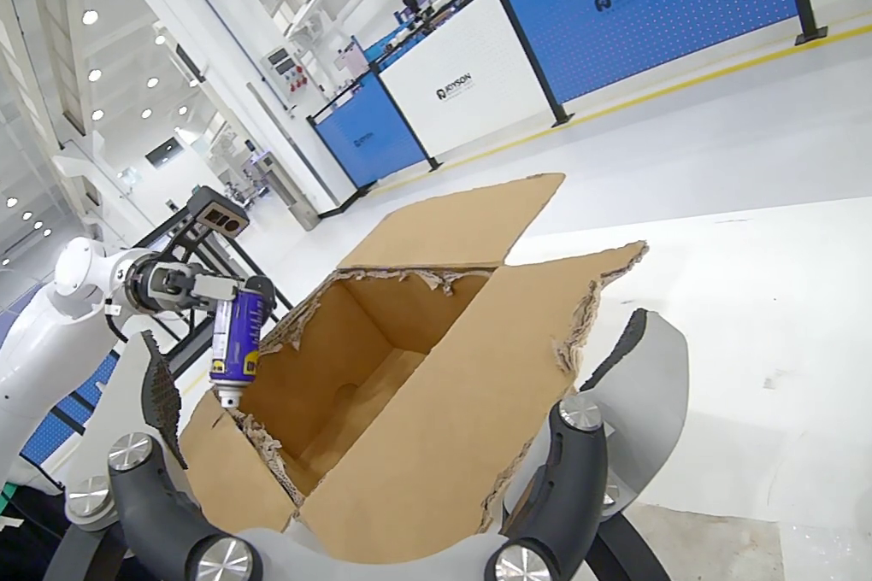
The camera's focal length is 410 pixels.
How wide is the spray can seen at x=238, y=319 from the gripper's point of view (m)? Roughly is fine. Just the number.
0.05

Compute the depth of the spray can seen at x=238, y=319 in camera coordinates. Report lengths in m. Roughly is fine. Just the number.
0.42

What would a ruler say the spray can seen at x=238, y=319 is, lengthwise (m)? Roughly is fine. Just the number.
0.12

